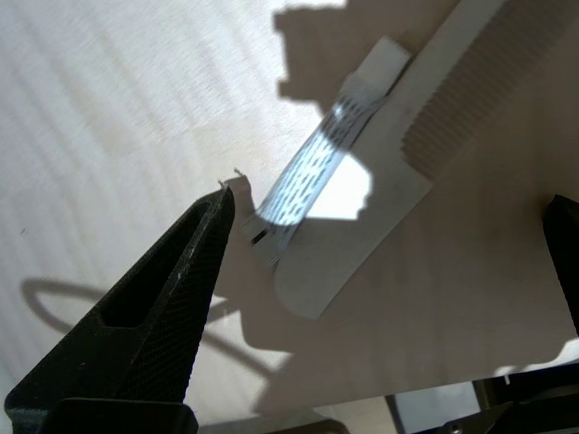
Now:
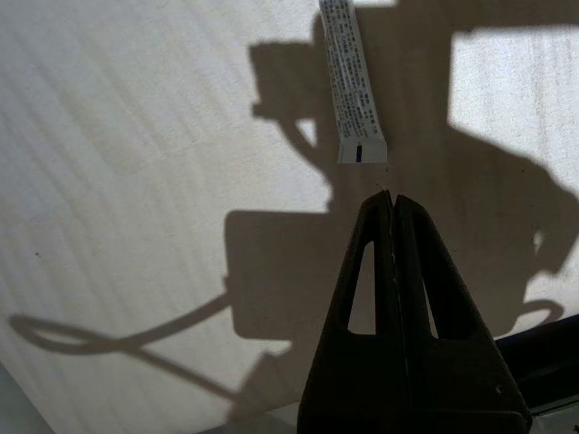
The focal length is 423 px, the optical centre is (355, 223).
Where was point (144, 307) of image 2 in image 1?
hidden
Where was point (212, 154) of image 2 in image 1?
[212, 140]
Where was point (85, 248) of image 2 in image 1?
[72, 230]
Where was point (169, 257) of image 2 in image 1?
hidden
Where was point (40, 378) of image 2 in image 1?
[24, 358]
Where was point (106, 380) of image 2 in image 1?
hidden
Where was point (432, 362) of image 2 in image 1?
on the gripper
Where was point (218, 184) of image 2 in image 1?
[218, 175]
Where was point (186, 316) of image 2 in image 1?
hidden
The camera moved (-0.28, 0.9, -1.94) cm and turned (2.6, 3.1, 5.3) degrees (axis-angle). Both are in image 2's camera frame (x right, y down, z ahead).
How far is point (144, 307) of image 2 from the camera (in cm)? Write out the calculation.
In image 1: hidden, so can't triangulate
Estimated depth ≈ 16.9 cm
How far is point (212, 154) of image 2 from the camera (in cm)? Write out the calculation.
In image 1: (212, 140)
Lens distortion: small
Corrected for the turn = (212, 140) rotated by (-2.6, -3.1, -5.3) degrees = (181, 173)
Shift in x = 181 − 212 = -31 px
Pixels from centre = 181 − 355 = -174 px
Depth = (focal length × move right − pixels from centre × move ahead) ÷ shift = (423 × (-0.28) − (-174) × (-1.94)) ÷ (-31) = (-118.44 − 337.56) ÷ (-31) = -456 ÷ (-31) = 14.7 cm
